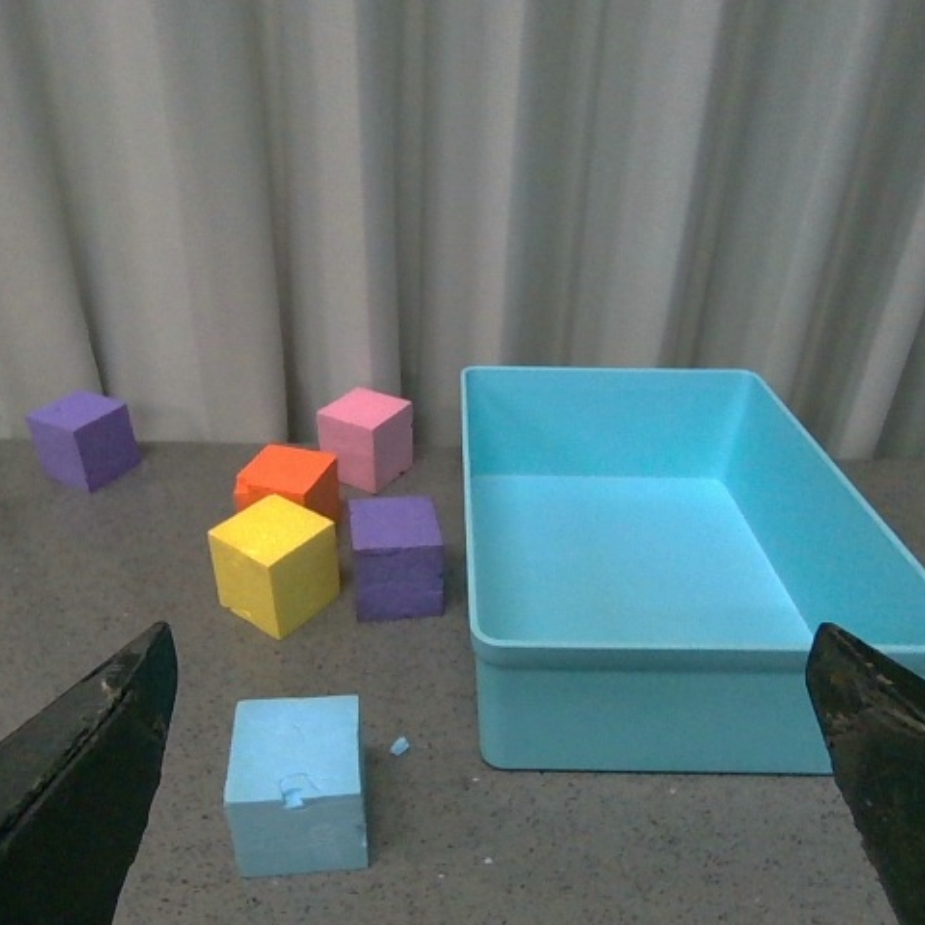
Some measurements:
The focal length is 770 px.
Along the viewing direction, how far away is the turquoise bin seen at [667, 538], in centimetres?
59.6 centimetres or so.
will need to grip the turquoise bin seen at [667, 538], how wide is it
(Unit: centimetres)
Somewhere near 28.2 centimetres.
